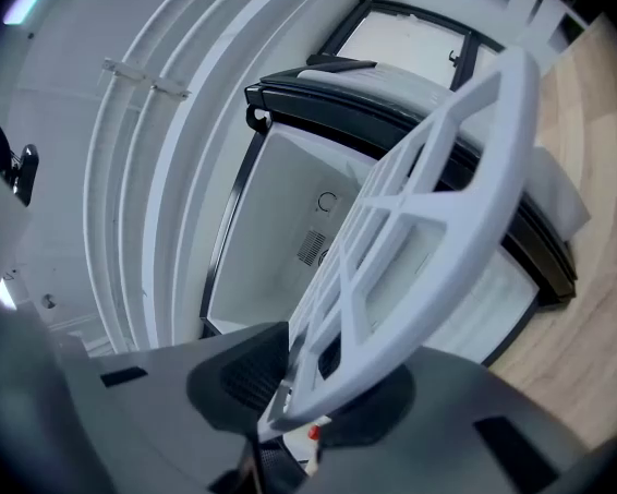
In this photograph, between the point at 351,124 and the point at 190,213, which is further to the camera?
the point at 190,213

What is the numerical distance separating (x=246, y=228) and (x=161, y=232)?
0.988 m

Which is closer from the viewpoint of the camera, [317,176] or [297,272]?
[317,176]

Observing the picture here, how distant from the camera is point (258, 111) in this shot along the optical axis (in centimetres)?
17.5

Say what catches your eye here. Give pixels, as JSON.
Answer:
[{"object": "shelf", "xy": [469, 217]}]

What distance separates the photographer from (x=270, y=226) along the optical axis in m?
0.308

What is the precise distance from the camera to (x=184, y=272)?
0.904 metres

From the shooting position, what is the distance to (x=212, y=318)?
29.3 centimetres

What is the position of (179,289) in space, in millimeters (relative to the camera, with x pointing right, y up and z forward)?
(-921, -312, 972)

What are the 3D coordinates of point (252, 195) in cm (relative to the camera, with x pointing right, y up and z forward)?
(-7.9, 7.2, 21.8)

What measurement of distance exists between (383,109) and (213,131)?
3.180 feet

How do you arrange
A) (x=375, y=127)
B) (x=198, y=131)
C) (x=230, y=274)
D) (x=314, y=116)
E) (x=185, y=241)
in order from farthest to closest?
(x=185, y=241) > (x=198, y=131) > (x=230, y=274) > (x=314, y=116) > (x=375, y=127)

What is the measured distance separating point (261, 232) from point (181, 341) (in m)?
1.670

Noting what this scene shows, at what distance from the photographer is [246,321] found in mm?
332

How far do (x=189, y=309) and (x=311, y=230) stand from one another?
1.265 meters

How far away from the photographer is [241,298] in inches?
13.75

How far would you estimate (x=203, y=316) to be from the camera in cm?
29.6

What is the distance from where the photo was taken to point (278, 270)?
0.452 m
